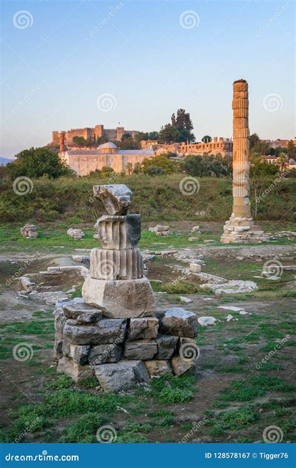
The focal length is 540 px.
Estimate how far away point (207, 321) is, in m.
10.25
